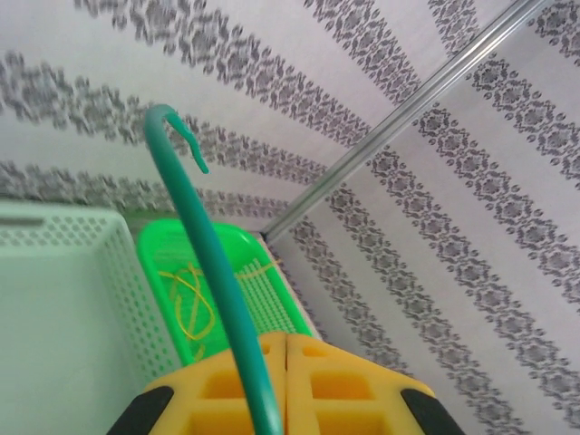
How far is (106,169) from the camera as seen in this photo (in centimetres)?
48.3

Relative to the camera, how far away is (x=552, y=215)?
2.140 feet

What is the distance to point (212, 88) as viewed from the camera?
0.464 metres

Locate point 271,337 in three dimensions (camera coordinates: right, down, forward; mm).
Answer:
(-3, 28, 86)

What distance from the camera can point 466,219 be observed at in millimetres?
730

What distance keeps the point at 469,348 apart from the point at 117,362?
656mm

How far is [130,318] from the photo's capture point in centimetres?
46.3

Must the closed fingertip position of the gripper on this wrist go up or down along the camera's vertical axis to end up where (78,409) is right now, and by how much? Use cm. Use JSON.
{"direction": "down", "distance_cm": 17.1}

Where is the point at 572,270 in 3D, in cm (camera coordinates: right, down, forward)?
(52.0, 9.0, 63.5)

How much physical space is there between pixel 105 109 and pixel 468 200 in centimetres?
67.2

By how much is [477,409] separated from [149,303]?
2.223 feet

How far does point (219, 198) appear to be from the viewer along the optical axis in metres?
0.708

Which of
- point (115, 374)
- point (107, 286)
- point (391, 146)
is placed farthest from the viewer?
point (391, 146)

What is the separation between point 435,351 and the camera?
757 millimetres

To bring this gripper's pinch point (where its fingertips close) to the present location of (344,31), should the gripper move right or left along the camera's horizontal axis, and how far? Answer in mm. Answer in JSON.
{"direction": "right", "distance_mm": 86}

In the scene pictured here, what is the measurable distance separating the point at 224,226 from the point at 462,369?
1.860 feet

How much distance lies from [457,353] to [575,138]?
1.532 ft

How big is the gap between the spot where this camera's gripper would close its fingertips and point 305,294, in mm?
849

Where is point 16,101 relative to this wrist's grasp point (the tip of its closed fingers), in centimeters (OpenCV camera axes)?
(-26.1, -15.1, 25.0)

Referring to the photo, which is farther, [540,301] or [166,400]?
[540,301]

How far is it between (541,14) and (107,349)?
0.925 meters

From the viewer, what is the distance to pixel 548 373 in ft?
2.136

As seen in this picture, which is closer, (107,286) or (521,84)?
(107,286)

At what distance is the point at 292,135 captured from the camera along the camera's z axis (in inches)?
25.97

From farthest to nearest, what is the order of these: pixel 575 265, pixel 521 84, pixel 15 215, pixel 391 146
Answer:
1. pixel 391 146
2. pixel 521 84
3. pixel 575 265
4. pixel 15 215

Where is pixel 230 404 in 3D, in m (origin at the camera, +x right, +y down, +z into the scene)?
(-0.009, 0.031, 0.059)

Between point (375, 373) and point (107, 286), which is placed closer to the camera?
point (375, 373)
